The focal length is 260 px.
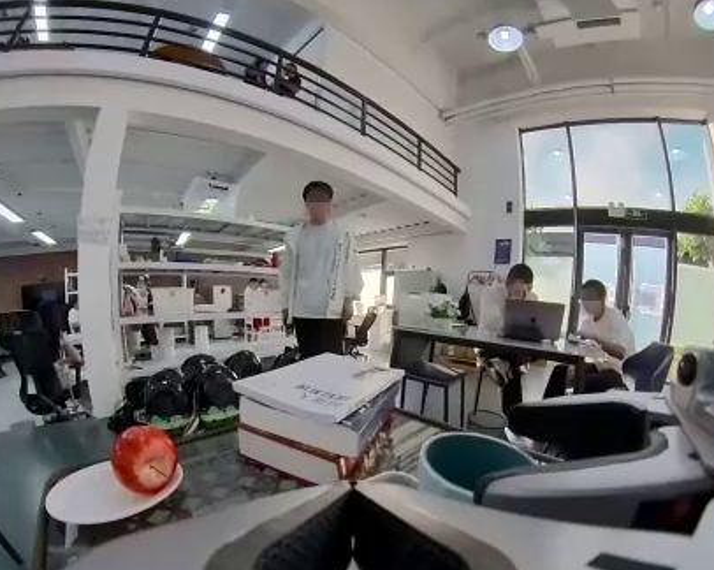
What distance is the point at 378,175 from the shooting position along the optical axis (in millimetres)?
3327

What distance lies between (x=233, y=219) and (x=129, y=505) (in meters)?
2.336

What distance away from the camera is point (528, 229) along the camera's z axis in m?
4.352

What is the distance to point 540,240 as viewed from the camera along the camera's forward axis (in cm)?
419.9

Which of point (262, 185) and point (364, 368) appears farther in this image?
point (262, 185)

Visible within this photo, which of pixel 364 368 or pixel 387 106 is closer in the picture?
pixel 364 368

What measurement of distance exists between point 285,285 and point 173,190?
312.8 centimetres

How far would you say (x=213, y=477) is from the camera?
25.6cm

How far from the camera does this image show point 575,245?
12.407ft

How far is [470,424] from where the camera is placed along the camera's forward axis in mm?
1291

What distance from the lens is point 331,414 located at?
0.898ft

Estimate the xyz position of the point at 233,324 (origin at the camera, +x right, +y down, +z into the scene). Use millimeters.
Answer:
(-3389, 980, 6796)

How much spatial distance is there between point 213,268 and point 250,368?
88.6 cm

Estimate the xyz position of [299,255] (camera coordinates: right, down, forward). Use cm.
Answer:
(-37.6, -19.9, 177.2)

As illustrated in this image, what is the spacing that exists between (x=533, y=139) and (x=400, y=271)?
11.876 feet

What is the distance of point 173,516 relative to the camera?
179 mm

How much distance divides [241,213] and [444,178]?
3.657 metres

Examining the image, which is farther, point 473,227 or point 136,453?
point 473,227

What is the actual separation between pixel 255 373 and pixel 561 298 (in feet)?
15.314

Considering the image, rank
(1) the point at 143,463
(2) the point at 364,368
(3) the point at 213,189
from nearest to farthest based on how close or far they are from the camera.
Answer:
(1) the point at 143,463 < (2) the point at 364,368 < (3) the point at 213,189

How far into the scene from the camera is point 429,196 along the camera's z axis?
13.461ft

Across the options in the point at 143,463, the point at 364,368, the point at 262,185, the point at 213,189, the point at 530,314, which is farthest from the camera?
the point at 262,185

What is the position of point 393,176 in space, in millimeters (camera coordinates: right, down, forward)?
(467, -1428, 3503)
